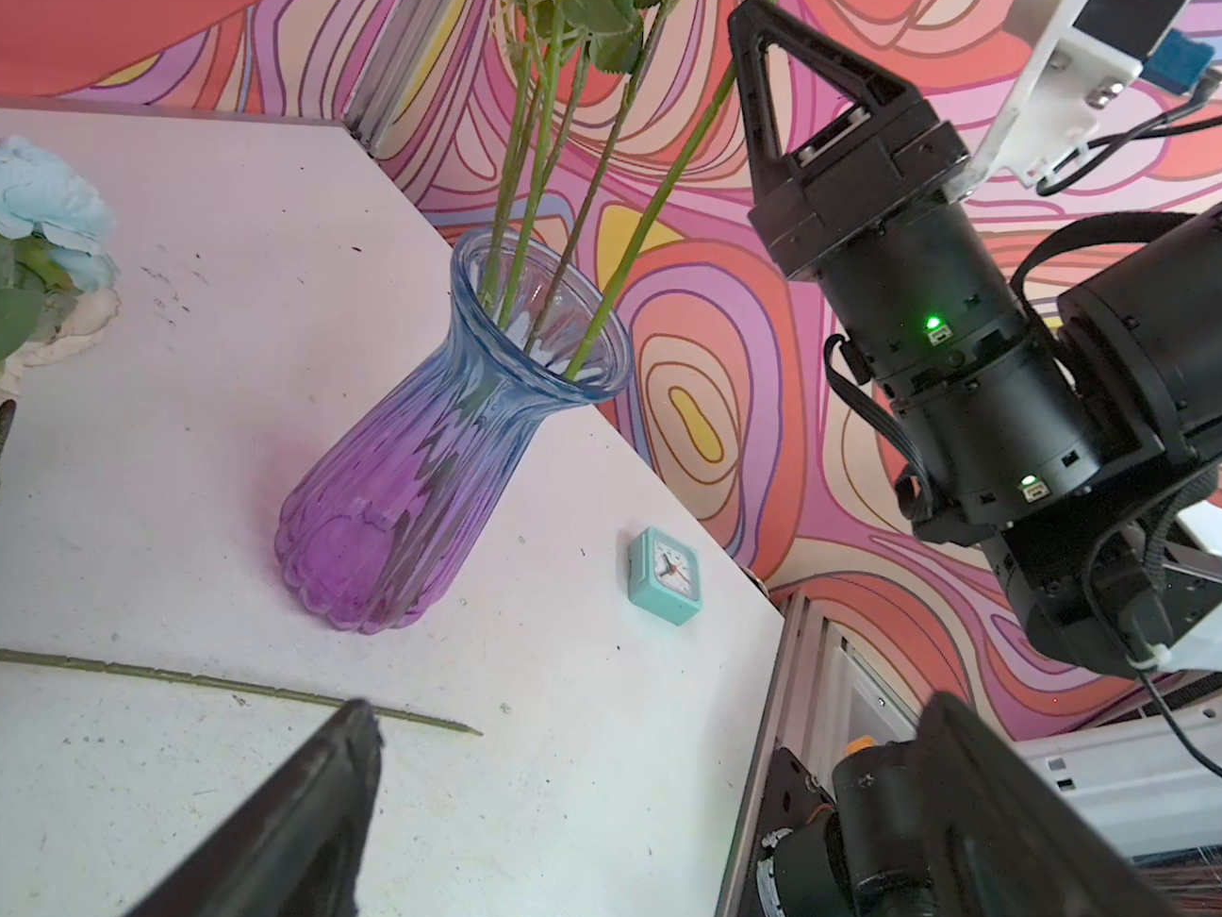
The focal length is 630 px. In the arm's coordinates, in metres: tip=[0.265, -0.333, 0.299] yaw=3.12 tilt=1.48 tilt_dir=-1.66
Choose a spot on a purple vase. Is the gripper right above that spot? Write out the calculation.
Purple vase: at (382, 518)
Where the gripper would land: below the image
Gap right in the image ≈ -0.014 m
Gap up in the image ≈ 0.187 m
Image right, in the arm's axes = (cos(yaw), sin(yaw)) = (cos(3.12), sin(3.12)) = (-1.000, 0.022)
Image up, in the arm's axes = (-sin(yaw), cos(yaw)) = (-0.022, -1.000)
Move = gap right · image right + gap up · image up = -0.014 · (-1.000, 0.022) + 0.187 · (-0.022, -1.000) = (0.010, -0.187) m
Target = tip + move = (0.265, -0.333) + (0.010, -0.187) = (0.275, -0.520) m
Length of the move = √(0.010² + (-0.187)²) = 0.187 m
Lined up (within 0.02 m)? 0.187 ≥ 0.02, so no
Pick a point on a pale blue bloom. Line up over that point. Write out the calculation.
Pale blue bloom: at (10, 184)
Where the gripper would land: below the image
Gap right in the image ≈ -0.226 m
Gap up in the image ≈ 0.237 m
Image right, in the arm's axes = (cos(yaw), sin(yaw)) = (cos(3.12), sin(3.12)) = (-1.000, 0.022)
Image up, in the arm's axes = (-sin(yaw), cos(yaw)) = (-0.022, -1.000)
Move = gap right · image right + gap up · image up = -0.226 · (-1.000, 0.022) + 0.237 · (-0.022, -1.000) = (0.221, -0.242) m
Target = tip + move = (0.265, -0.333) + (0.221, -0.242) = (0.486, -0.575) m
Length of the move = √(0.221² + (-0.242)²) = 0.328 m
Lined up before moving (within 0.02 m)? 0.328 ≥ 0.02, so no
